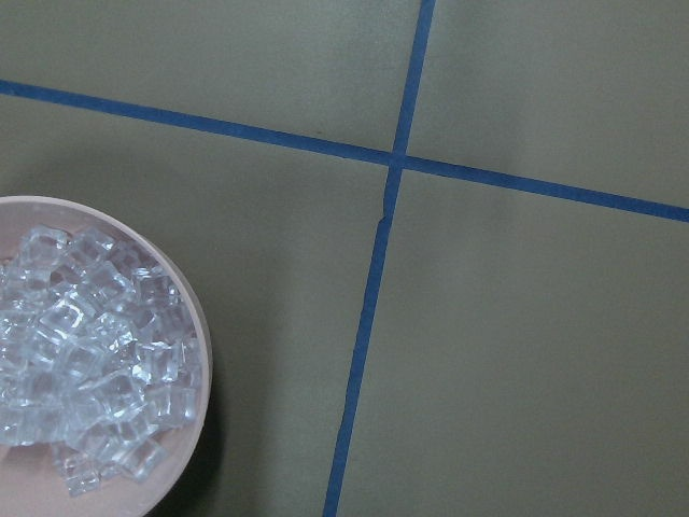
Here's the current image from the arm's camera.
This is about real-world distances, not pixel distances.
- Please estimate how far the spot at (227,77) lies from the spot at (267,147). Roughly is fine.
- About 60 mm
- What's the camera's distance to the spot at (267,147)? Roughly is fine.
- About 370 mm
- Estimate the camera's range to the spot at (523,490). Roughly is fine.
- About 376 mm
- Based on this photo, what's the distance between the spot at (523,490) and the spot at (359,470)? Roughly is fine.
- About 126 mm
